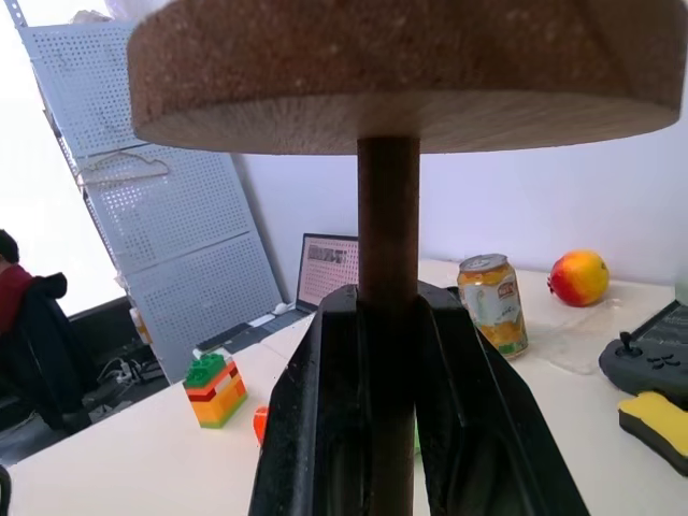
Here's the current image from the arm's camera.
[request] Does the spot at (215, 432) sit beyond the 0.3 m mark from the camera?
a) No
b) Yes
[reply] b
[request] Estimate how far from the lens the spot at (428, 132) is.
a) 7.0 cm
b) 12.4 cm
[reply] a
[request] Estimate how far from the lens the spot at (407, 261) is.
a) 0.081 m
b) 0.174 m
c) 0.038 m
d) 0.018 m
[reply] a
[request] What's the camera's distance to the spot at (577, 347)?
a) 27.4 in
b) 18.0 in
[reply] b
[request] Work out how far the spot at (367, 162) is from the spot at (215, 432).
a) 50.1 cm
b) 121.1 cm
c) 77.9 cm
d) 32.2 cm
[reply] a
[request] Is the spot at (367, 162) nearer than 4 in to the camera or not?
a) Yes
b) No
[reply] a
